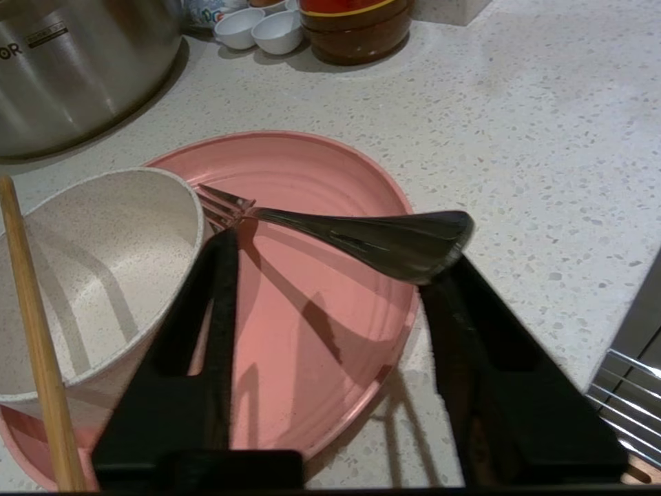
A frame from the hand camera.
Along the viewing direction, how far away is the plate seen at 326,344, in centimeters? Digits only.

20.1

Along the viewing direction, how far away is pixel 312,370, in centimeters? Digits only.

19.5

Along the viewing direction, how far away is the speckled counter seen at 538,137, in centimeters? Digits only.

27.0

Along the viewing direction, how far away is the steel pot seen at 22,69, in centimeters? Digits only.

30.5

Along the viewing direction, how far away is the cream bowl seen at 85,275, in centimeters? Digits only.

23.9

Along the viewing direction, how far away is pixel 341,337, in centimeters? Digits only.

20.1

